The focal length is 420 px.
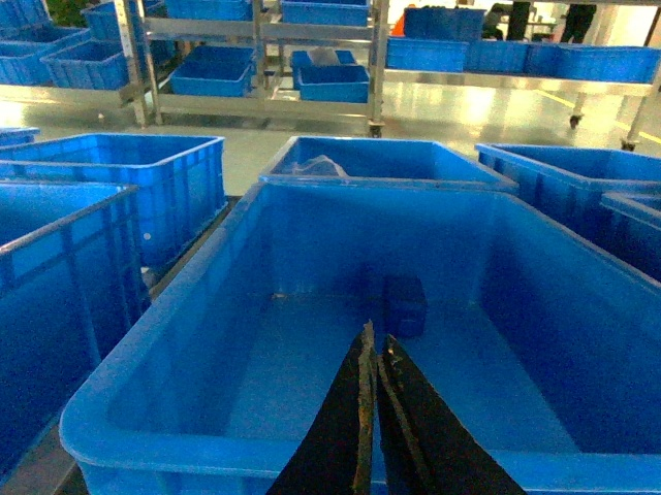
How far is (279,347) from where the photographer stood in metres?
0.470

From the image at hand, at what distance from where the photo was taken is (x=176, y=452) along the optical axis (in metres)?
0.135

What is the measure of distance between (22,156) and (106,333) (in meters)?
0.526

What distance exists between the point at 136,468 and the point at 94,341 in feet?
1.064

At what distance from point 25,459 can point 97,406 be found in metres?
0.229

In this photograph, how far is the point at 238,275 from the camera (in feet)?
1.217

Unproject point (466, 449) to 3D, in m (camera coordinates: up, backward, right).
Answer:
(-0.031, -0.066, 0.020)

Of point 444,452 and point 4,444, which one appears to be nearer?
point 444,452

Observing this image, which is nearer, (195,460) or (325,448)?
(325,448)

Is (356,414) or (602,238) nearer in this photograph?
(356,414)

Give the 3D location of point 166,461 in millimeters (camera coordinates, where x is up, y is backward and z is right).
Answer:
(-66, -131, -56)

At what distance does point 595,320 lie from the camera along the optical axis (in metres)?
0.331

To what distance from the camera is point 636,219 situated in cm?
46.7

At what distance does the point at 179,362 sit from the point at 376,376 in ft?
0.576

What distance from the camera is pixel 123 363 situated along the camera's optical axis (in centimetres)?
18.0

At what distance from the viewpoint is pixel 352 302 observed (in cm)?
55.7

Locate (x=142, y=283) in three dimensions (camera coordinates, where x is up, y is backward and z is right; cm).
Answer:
(-3.2, -50.4, -24.3)

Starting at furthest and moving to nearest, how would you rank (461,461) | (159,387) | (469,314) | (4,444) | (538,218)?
(469,314)
(538,218)
(4,444)
(159,387)
(461,461)

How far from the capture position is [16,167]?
0.584 metres

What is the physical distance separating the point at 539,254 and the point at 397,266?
190mm

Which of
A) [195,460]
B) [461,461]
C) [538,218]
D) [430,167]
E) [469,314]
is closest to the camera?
[461,461]

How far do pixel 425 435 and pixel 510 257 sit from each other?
45.4cm

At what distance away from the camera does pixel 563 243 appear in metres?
0.379
